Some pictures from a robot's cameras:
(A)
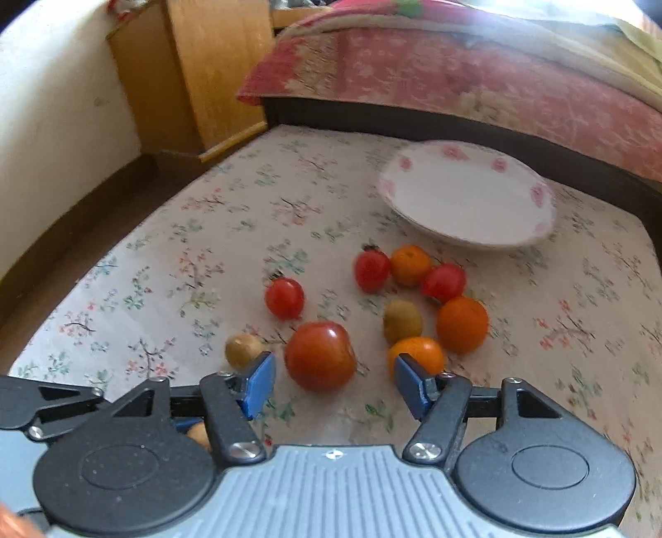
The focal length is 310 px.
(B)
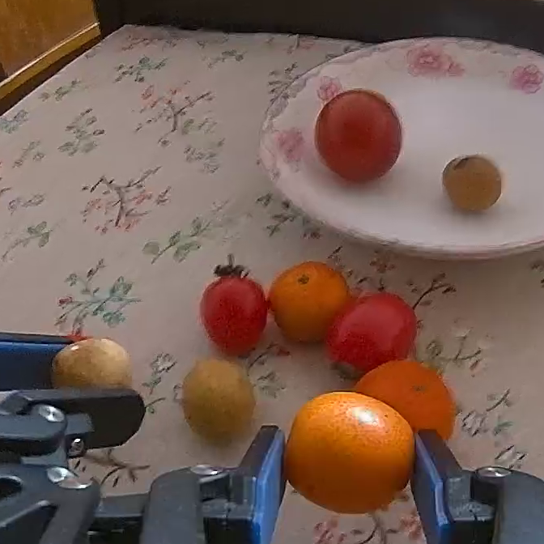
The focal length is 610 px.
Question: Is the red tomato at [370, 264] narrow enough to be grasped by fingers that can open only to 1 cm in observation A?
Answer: no

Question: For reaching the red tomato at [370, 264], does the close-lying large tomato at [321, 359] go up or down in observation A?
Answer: up

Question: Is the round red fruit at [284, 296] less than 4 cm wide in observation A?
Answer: yes

